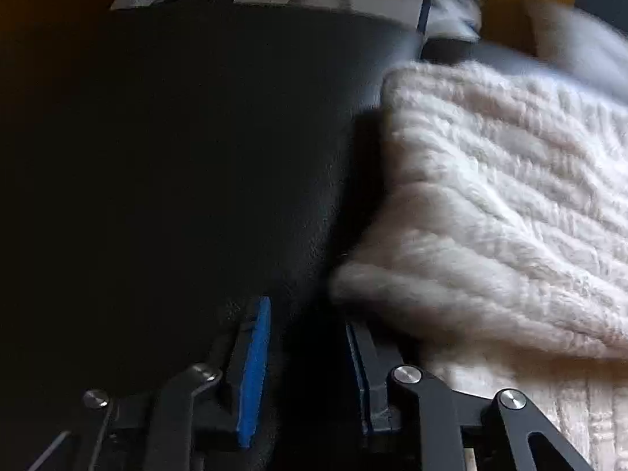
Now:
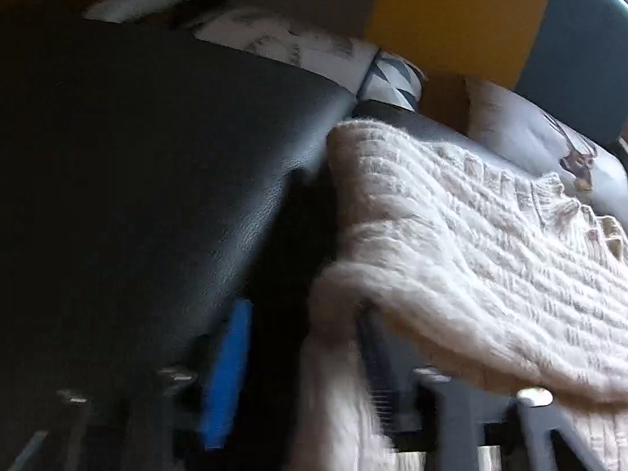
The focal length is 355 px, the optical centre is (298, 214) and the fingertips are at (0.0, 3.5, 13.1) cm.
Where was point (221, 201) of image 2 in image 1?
[278, 167]
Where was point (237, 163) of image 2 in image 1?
[295, 127]
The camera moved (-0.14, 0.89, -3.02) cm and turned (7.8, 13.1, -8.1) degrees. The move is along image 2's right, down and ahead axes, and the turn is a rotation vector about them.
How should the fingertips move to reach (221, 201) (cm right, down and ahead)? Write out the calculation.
Match in image 1: (278, 167)
Lens distortion: too large to triangulate
Estimated depth ≈ 20.0 cm
Right of the camera ≈ -4.5 cm
Down from the camera ≈ -0.8 cm
Offset = (right, down, depth) - fingertips = (-4.5, -0.8, 20.0) - (0.0, 3.5, 13.1) = (-4.5, -4.3, 6.9) cm
Between the fingers? no
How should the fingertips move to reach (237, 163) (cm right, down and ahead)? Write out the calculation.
Match in image 1: (295, 127)
Lens distortion: too large to triangulate
Estimated depth ≈ 22.5 cm
Right of the camera = (x - centre x) · depth / focal length = (237 - 298) · 22.5 / 355 = -3.9 cm
Down from the camera = (y - centre y) · depth / focal length = (163 - 214) · 22.5 / 355 = -3.2 cm
Offset = (right, down, depth) - fingertips = (-3.9, -3.2, 22.5) - (0.0, 3.5, 13.1) = (-3.9, -6.7, 9.4) cm
Between the fingers? no
